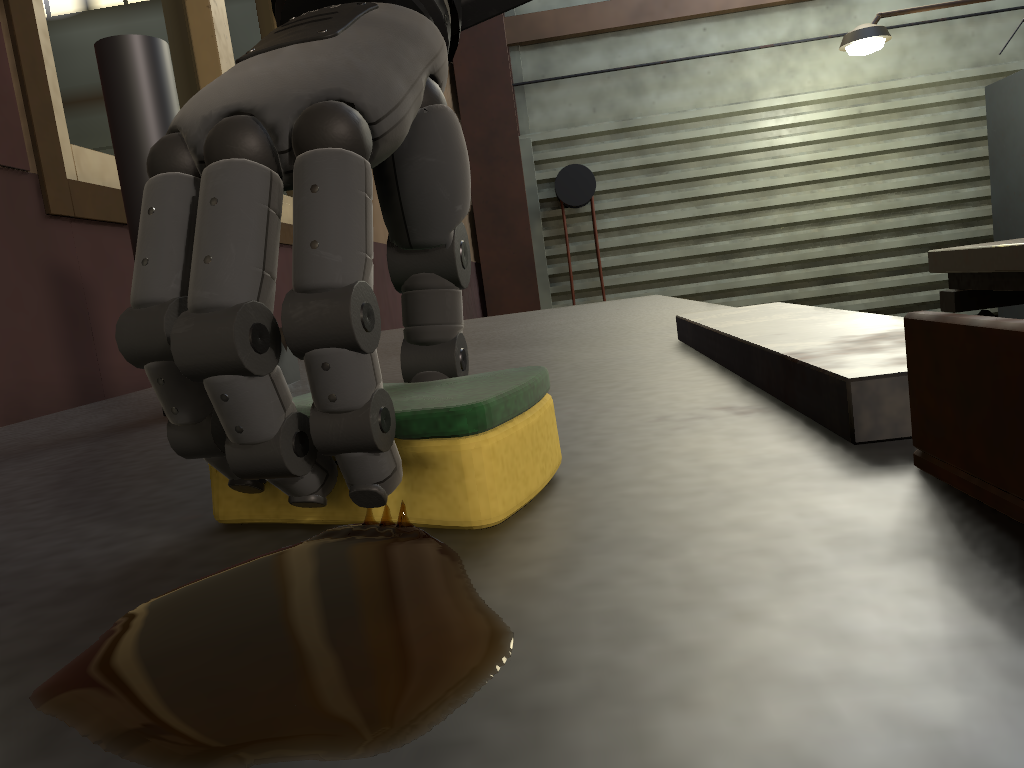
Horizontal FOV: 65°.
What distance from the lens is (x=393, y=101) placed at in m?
0.21

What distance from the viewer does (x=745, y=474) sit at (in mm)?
221

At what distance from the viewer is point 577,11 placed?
4830 mm

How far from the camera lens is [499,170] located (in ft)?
15.31

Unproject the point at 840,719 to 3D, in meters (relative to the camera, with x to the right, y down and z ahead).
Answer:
(0.042, 0.043, 0.102)

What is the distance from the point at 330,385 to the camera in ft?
0.61

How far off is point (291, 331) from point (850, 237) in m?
5.32

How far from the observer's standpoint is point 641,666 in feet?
0.40

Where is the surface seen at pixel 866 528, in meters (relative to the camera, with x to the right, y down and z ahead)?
(0.074, 0.030, 0.167)

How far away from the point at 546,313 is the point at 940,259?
225.2 centimetres

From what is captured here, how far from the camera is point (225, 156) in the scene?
191 millimetres

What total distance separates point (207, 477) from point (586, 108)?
499.1 centimetres

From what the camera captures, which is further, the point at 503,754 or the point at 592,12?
the point at 592,12

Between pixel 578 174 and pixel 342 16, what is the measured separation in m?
4.75

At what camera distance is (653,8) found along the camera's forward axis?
4.80 metres

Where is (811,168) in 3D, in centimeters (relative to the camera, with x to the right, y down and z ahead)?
(184.2, -132.5, 492.8)

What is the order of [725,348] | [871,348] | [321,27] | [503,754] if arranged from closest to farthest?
[503,754] → [321,27] → [871,348] → [725,348]

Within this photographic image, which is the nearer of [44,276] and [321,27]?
[321,27]

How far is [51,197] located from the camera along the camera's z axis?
79.9cm

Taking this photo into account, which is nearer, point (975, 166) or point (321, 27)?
point (321, 27)

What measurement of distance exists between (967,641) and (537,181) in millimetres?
5067

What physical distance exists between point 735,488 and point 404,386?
10.3 centimetres

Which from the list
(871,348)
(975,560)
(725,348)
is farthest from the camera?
(725,348)
